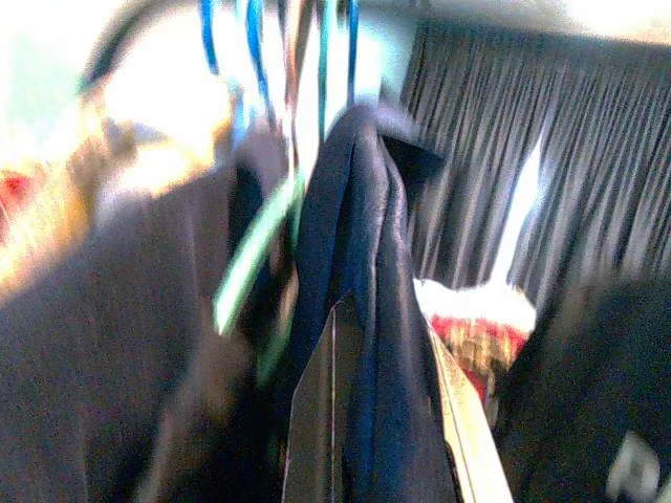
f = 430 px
Looking at the spot at pixel (x=23, y=381) and the spot at pixel (x=247, y=259), the one further back is the spot at pixel (x=247, y=259).
Seen from the camera, the spot at pixel (x=304, y=234) lies at a depth of 113 millimeters.
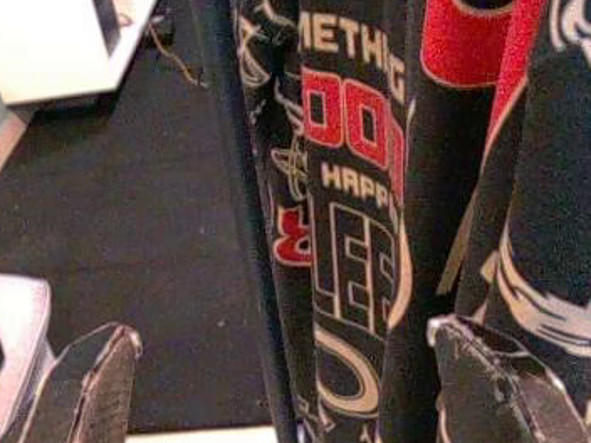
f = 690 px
Looking at the spot at pixel (x=88, y=346) and the spot at pixel (x=4, y=294), the one further back is the spot at pixel (x=4, y=294).
Seen from the camera, the spot at pixel (x=343, y=304) lies at a depth of 343 millimeters.
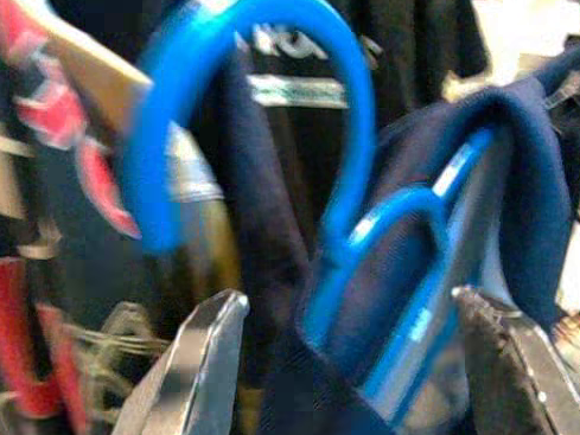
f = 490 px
Looking at the spot at pixel (x=402, y=65) and the spot at pixel (x=494, y=384), the one further back is the spot at pixel (x=402, y=65).
Seen from the camera, the spot at pixel (x=229, y=420) lies at a depth of 91 millimeters.
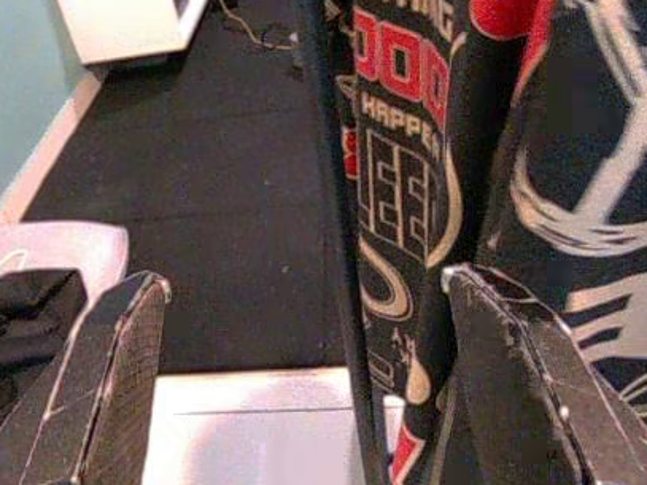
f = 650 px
Looking at the spot at pixel (x=463, y=294) and the spot at pixel (x=369, y=51), the one further back is the spot at pixel (x=369, y=51).
Seen from the camera, the spot at pixel (x=598, y=279) lies at a depth of 134 millimeters.
